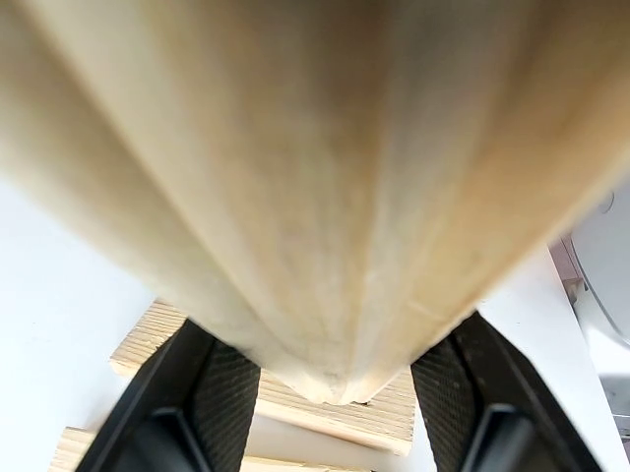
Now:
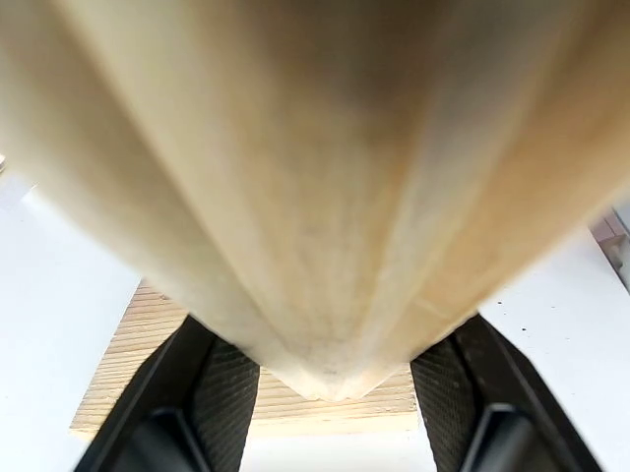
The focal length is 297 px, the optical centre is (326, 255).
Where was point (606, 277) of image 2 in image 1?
[564, 309]
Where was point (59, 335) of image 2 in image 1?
[107, 290]
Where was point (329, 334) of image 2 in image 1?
moved
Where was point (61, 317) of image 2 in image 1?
[109, 275]
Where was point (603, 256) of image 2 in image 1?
[564, 294]
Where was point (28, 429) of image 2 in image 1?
[76, 363]
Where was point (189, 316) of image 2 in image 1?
on the gripper
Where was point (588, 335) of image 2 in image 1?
[541, 352]
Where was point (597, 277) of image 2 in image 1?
[556, 310]
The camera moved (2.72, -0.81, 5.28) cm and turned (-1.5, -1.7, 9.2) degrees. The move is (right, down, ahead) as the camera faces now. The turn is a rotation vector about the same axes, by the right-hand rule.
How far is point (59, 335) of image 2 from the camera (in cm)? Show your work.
Match in image 1: (107, 290)
Lens distortion: small
With the camera's turn undone = (107, 290) rotated by (1.5, 1.7, -9.2) degrees = (129, 315)
Disparity in x = 129 - 59 = 70 px
Pixels from centre = 129 - 326 = -197 px
Depth = (focal length * move right - pixels from centre * move ahead) / disparity = (297 * 2.72 - (-197) * 5.28) / 70 = (807.84 - (-1040.16)) / 70 = 1848 / 70 = 26.4 cm
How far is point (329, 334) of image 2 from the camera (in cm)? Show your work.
Match in image 1: it moved, so can't triangulate
Depth ≈ 6.2 cm
